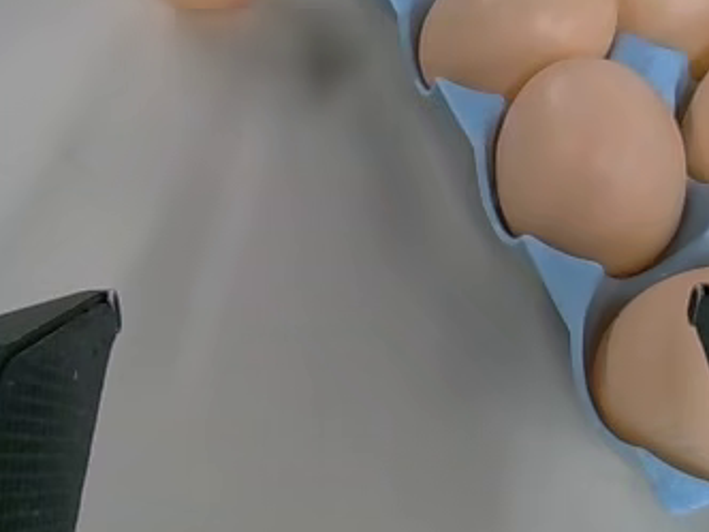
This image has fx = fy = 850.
> what depth is the point at (383, 197) at
(in inches)
8.7 inches.
> Depth estimate for the point at (342, 16), please. (in inches)
10.3 inches.
> What depth would a depth sensor at the camera report for the point at (351, 199)? (in inches)
8.6 inches.
